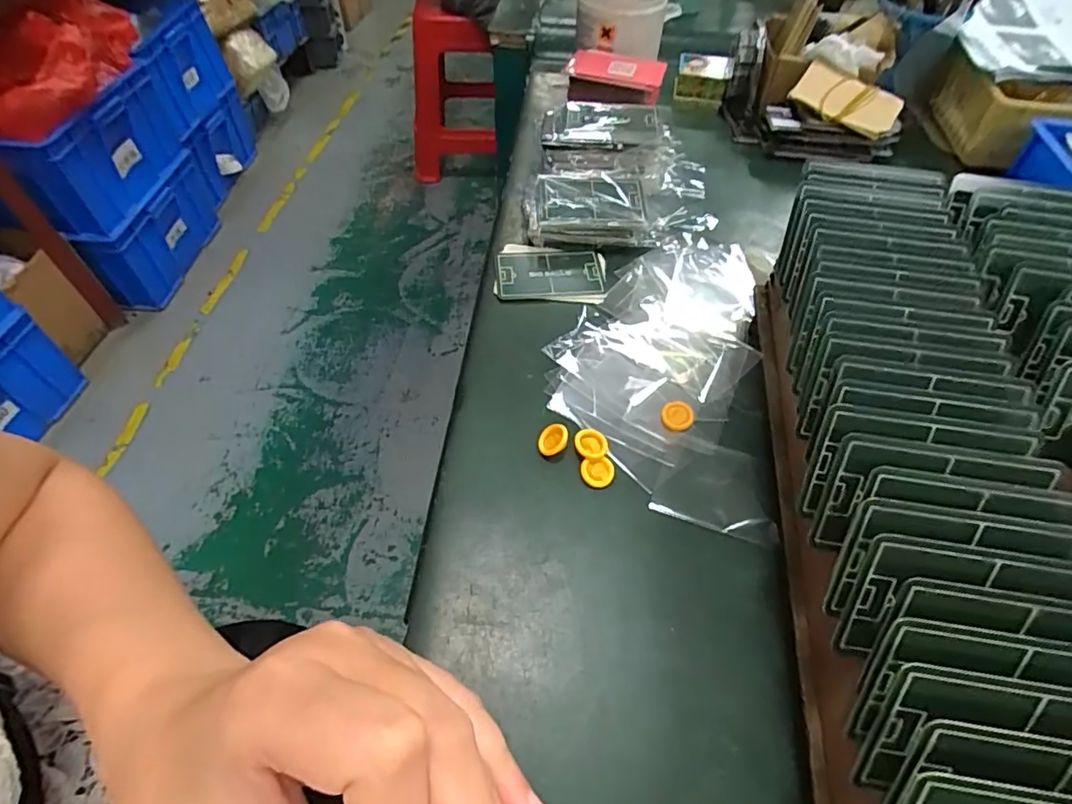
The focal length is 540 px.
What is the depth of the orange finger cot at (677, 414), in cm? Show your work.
Endpoints: (660, 416), (695, 416)
True size ≈ 2.3 cm
Size in pixels = 695 - 660 = 35 px
Depth = focal length · true size / size in pixels = 540 · 2.3 / 35 = 35.5 cm
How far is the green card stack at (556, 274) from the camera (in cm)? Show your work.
Endpoints: (495, 272), (605, 276)
True size ≈ 8.8 cm
Size in pixels = √((605 - 495)² + (276 - 272)²) = 110 px
Depth = focal length · true size / size in pixels = 540 · 8.8 / 110 = 43.2 cm
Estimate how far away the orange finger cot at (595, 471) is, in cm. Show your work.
Endpoints: (579, 472), (615, 472)
True size ≈ 2.1 cm
Size in pixels = 615 - 579 = 36 px
Depth = focal length · true size / size in pixels = 540 · 2.1 / 36 = 31.5 cm
